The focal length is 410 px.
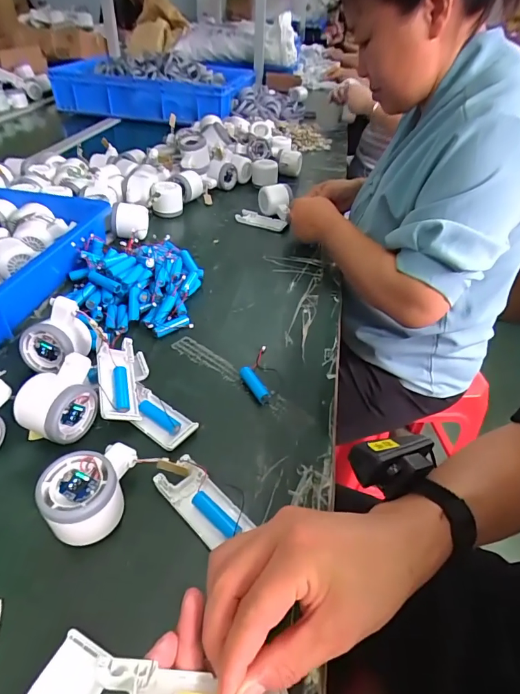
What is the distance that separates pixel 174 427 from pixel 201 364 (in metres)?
0.111

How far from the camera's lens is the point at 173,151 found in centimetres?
98.8

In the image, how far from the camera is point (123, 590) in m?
0.311

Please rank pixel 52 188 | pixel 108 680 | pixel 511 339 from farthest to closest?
pixel 511 339, pixel 52 188, pixel 108 680

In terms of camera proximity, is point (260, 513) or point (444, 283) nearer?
point (260, 513)

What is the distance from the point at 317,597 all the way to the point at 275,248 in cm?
62.2

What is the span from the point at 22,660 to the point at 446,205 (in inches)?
23.54

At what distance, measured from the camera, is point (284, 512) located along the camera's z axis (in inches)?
10.03

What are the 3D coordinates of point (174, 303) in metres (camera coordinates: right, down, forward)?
(-0.118, -0.060, 0.571)

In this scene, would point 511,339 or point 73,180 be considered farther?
point 511,339

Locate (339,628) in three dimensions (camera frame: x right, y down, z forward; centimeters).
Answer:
(4.2, 15.1, 22.1)

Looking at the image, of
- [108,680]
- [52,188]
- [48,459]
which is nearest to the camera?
[108,680]

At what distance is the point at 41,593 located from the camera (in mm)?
306

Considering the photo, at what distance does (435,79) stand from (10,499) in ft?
2.384

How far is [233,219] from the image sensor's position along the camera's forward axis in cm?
82.9

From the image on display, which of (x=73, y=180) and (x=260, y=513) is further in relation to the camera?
(x=73, y=180)

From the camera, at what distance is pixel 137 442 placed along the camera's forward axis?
416 millimetres

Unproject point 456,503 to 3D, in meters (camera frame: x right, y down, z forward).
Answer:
(0.139, 0.111, 0.293)

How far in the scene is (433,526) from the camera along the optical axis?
0.903 feet

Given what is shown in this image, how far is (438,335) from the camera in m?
0.685

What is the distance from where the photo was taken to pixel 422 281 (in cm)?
53.1

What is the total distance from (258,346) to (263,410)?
109 mm

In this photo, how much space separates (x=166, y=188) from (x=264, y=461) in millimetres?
627
